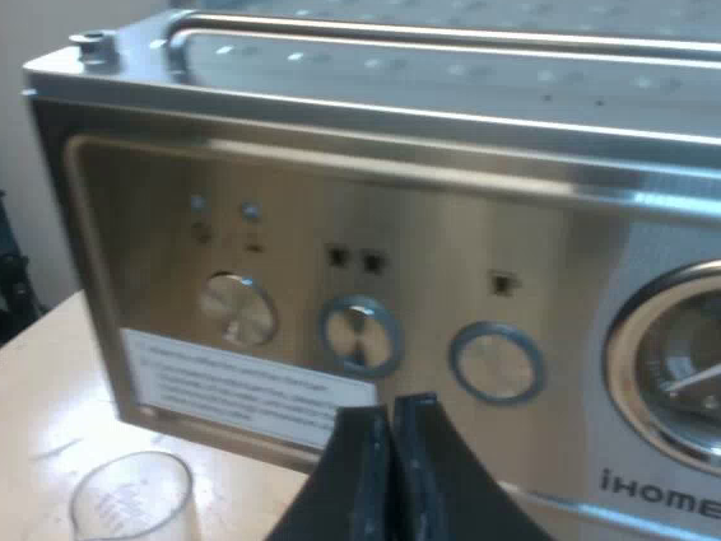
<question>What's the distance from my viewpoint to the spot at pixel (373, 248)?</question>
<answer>0.152 metres.</answer>
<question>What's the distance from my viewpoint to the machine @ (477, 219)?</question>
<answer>0.140 metres.</answer>
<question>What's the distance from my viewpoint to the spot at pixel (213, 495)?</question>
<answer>0.482 metres.</answer>
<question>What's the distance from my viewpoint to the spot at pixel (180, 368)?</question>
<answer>0.193 metres.</answer>
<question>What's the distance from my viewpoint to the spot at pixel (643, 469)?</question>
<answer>0.151 metres.</answer>
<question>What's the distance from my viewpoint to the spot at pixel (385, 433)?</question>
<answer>0.104 metres.</answer>
